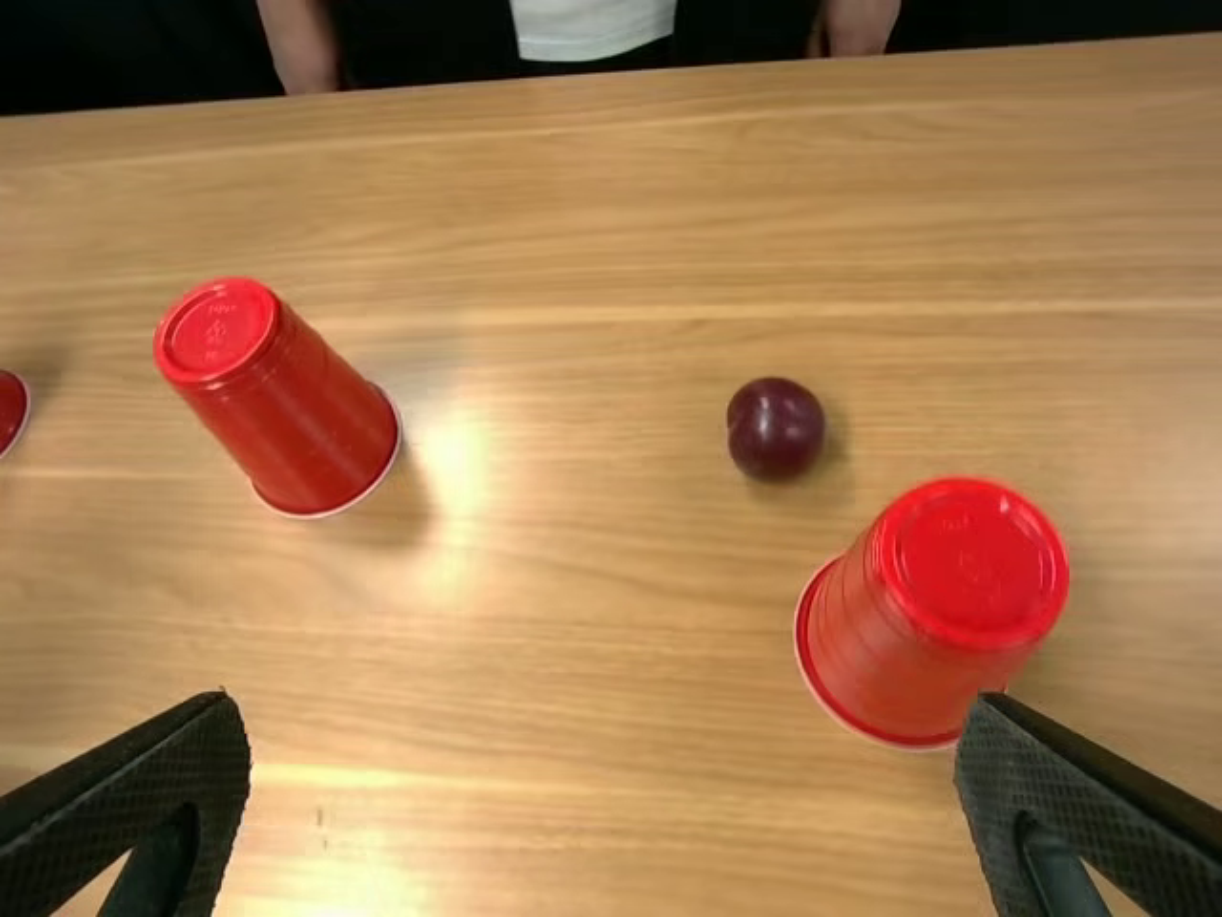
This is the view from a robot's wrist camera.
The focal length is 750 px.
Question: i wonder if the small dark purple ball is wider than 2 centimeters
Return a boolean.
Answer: True

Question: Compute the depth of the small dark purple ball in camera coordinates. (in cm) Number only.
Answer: 36.3

